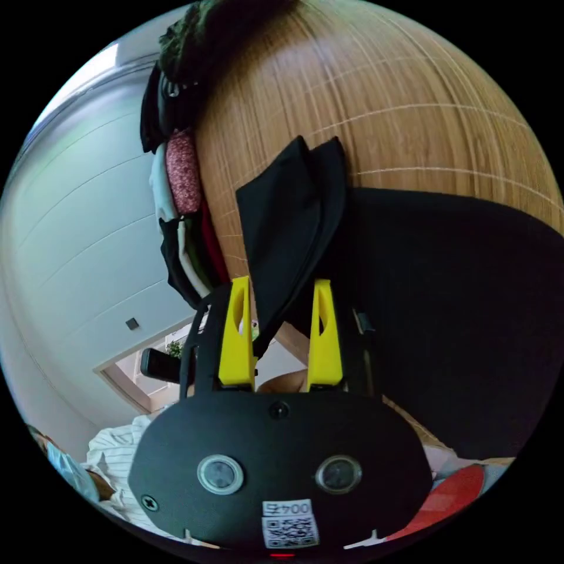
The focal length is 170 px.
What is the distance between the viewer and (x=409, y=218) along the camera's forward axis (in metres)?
0.095

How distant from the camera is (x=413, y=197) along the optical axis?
8.5 cm

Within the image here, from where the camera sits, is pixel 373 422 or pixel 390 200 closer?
pixel 373 422

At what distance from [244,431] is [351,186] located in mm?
187

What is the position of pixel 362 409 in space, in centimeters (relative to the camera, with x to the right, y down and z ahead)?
(2.7, 4.1, 4.3)

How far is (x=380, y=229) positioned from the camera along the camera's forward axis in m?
0.119

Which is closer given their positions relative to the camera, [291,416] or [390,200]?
[291,416]

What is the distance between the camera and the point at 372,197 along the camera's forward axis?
0.113 meters

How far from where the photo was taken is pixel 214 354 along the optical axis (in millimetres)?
68

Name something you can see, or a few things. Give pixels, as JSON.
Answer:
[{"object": "worktop", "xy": [411, 94]}, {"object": "black pants", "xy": [294, 223]}]

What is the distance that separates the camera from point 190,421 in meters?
0.039

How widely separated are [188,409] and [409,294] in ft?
0.547

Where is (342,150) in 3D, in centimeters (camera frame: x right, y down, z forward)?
(5.5, -12.8, 11.7)

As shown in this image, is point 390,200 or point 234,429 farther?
point 390,200

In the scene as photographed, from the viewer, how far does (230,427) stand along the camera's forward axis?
0.127 feet

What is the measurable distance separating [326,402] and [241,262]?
45.1 cm

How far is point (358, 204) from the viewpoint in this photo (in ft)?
0.411

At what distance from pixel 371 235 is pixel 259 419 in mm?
149
